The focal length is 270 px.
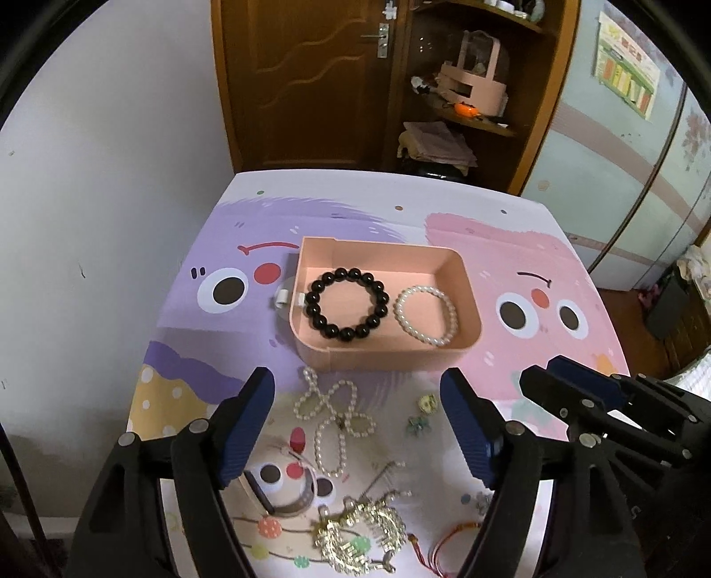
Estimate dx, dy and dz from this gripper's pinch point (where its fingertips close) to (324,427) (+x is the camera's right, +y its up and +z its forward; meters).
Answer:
(-0.026, -0.075, 0.090)

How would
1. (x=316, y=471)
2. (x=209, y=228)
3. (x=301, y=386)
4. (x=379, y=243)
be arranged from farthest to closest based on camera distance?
(x=209, y=228), (x=379, y=243), (x=301, y=386), (x=316, y=471)

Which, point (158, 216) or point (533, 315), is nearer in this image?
point (533, 315)

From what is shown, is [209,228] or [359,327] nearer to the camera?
[359,327]

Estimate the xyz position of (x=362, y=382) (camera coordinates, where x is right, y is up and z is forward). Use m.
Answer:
(0.008, -0.075, 0.247)

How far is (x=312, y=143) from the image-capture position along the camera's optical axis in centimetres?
128.3

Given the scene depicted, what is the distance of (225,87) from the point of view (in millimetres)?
939

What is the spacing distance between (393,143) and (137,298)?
1.372 metres

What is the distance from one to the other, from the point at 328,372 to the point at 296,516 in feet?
0.454

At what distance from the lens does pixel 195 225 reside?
1.063 meters

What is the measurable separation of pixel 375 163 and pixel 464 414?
154.2cm

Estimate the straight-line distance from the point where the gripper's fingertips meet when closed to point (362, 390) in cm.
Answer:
12.2

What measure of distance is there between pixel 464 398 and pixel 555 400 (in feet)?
0.198

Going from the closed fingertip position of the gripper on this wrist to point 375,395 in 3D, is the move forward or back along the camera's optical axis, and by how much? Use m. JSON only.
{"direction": "forward", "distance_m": 0.109}

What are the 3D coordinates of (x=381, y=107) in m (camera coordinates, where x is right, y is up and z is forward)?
(0.140, 0.971, 1.113)

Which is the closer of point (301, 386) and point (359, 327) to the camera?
point (301, 386)

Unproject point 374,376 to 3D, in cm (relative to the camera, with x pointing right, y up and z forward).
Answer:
(1.9, -7.0, 25.1)

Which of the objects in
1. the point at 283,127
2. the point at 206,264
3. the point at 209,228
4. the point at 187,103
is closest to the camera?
the point at 206,264

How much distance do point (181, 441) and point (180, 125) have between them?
120.5 cm

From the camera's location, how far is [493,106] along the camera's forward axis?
68.0 centimetres

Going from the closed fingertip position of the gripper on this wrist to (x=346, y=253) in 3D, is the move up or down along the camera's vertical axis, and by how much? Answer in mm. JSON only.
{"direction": "up", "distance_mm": 88}

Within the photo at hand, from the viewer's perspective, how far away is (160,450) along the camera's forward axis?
0.203ft

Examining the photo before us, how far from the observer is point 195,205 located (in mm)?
1028

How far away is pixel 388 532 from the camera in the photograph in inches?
6.53

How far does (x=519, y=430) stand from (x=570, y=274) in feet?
1.445

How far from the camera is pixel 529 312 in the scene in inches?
12.07

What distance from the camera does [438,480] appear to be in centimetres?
19.4
